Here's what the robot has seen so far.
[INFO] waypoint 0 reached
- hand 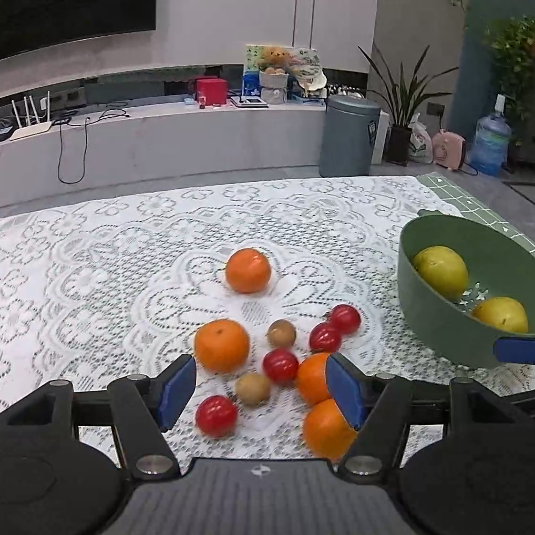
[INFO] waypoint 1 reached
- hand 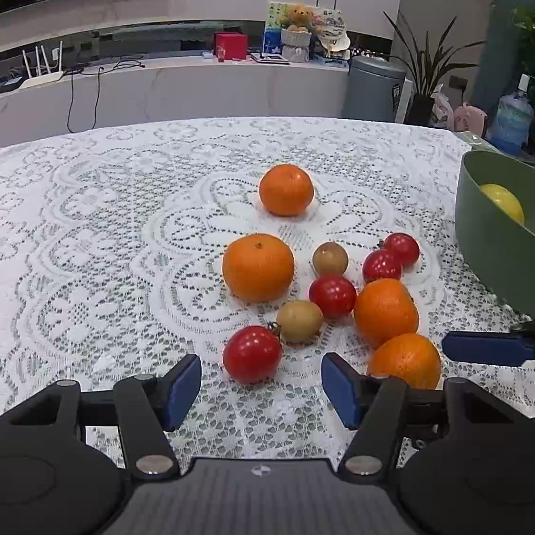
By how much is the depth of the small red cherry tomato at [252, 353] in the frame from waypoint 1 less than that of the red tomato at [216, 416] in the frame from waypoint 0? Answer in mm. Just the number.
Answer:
57
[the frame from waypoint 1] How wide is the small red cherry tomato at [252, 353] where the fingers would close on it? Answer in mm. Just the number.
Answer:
34
